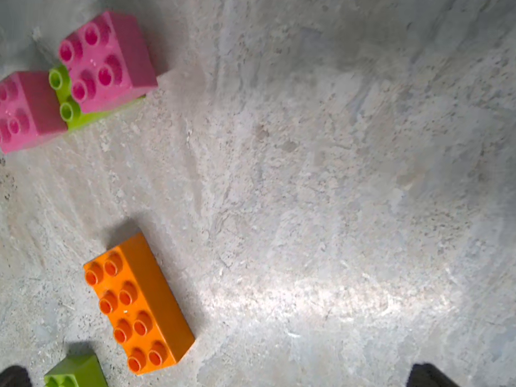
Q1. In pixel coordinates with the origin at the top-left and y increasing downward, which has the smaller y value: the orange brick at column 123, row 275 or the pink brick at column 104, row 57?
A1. the pink brick

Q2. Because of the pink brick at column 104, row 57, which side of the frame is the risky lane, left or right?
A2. left

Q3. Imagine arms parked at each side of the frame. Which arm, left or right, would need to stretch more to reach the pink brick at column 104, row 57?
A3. right

